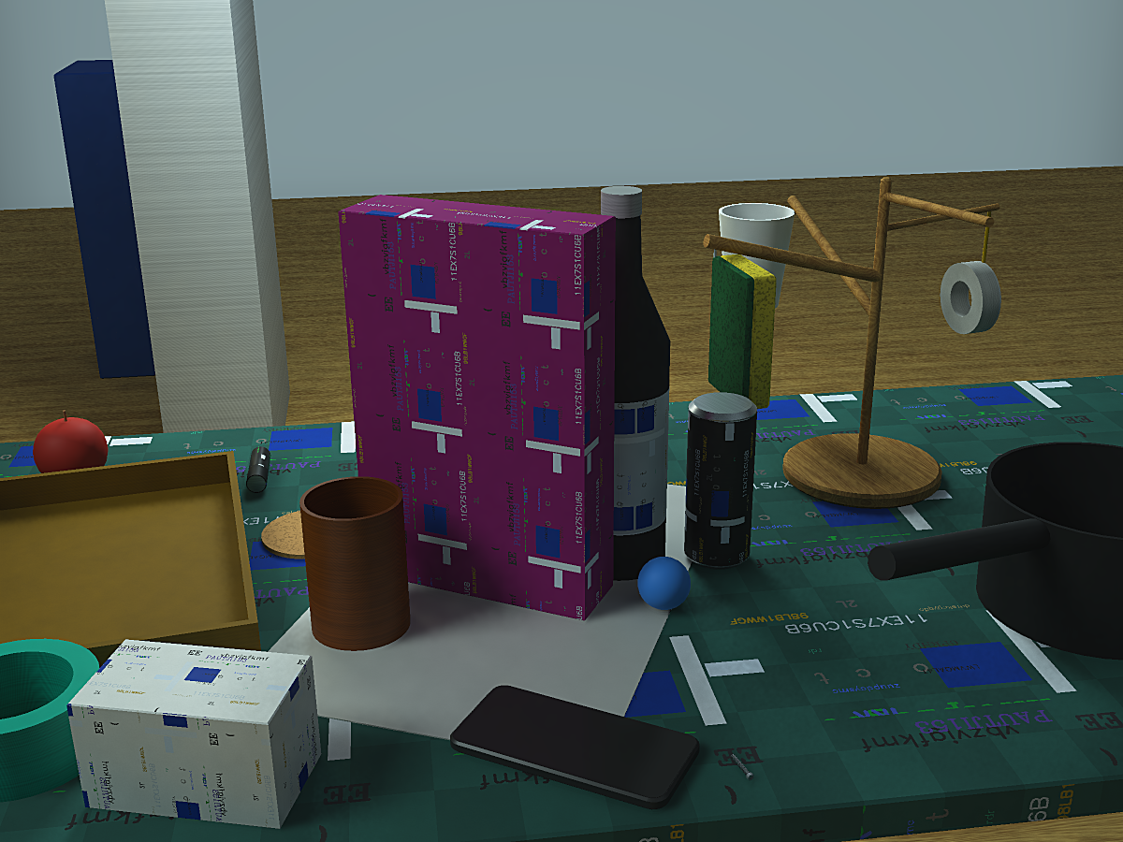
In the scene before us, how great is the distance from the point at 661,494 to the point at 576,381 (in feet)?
0.522

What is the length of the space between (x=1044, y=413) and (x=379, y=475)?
2.375 feet

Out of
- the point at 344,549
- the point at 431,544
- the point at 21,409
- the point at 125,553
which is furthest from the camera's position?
the point at 21,409

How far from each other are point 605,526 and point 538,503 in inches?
2.42

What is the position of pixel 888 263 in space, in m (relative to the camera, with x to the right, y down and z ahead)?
(1.093, -0.527, 4.341)

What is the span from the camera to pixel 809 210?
16.614ft

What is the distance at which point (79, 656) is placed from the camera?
84.1cm

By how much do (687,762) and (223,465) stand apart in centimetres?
57.1

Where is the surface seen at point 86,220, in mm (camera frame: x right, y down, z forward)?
(-1177, -498, 3221)

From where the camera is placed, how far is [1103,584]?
2.929 ft

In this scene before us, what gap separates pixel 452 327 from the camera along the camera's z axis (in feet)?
3.020

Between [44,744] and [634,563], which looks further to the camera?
[634,563]

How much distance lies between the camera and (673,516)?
3.688ft

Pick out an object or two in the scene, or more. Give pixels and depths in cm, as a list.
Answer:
- battery (258, 470): 118.1 cm
- mug (356, 562): 90.4 cm

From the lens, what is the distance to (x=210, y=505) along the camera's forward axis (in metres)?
1.146

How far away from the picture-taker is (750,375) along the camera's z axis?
1046mm

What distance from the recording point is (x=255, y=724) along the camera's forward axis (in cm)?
72.9

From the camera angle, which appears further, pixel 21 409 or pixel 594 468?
pixel 21 409
